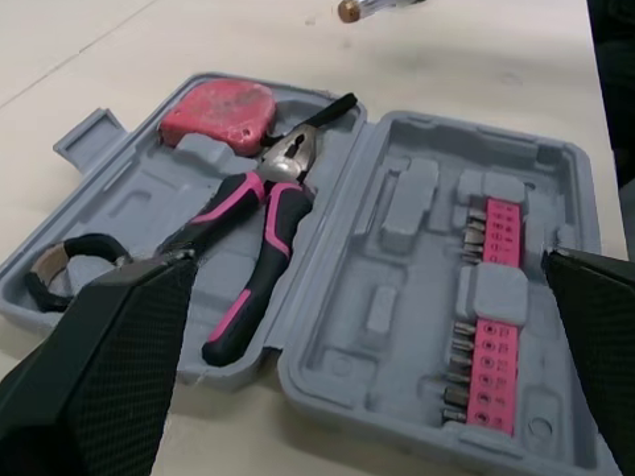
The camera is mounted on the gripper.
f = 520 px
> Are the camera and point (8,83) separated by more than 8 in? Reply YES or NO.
YES
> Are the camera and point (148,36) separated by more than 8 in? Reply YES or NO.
YES
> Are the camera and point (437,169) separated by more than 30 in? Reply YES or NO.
NO
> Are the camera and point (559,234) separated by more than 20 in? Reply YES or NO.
NO
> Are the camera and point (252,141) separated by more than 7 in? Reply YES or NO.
YES
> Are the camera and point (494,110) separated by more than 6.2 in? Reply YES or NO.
YES
